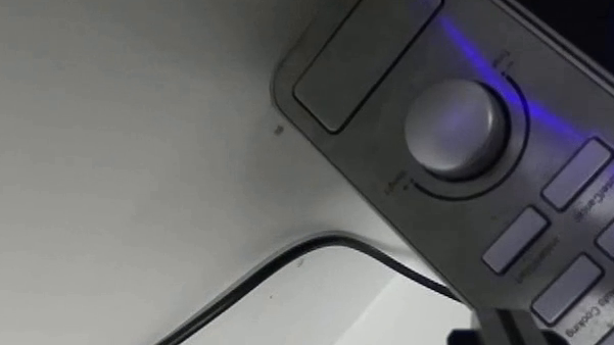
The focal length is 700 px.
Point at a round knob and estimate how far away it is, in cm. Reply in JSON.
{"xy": [455, 125], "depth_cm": 21.8}
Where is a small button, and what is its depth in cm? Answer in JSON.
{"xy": [527, 227], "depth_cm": 21.4}
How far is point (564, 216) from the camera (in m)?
0.21
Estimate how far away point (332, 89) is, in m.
0.25
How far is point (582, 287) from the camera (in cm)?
20.7
